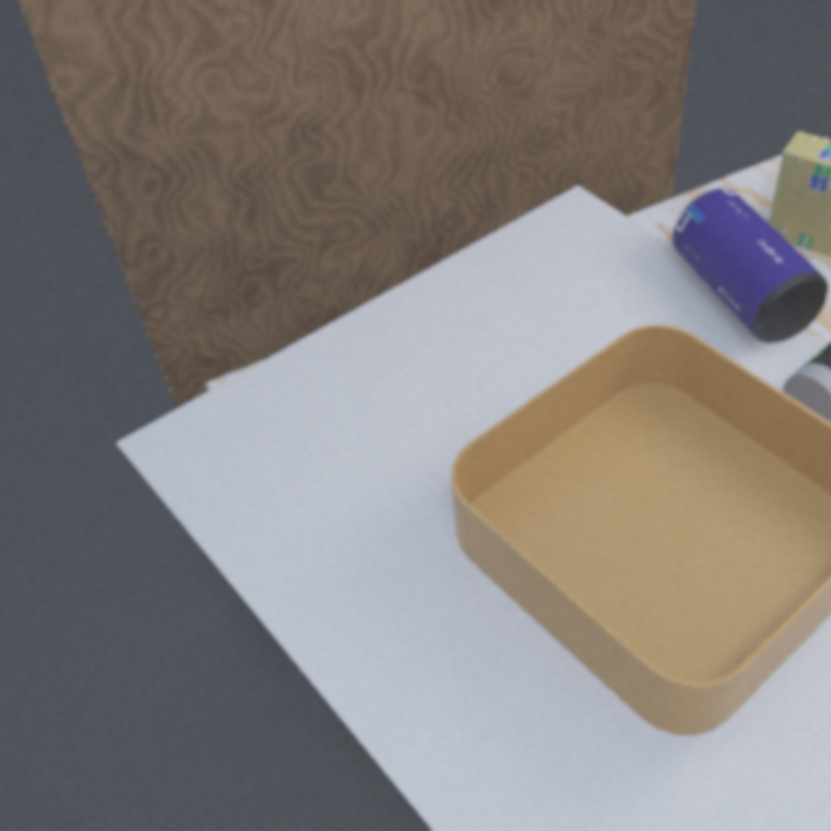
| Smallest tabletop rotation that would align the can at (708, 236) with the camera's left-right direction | 68 deg |
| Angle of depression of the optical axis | 48 deg |
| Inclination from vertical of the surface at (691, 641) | 90 deg |
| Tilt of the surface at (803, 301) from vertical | 0 deg |
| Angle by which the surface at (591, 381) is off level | 90 deg |
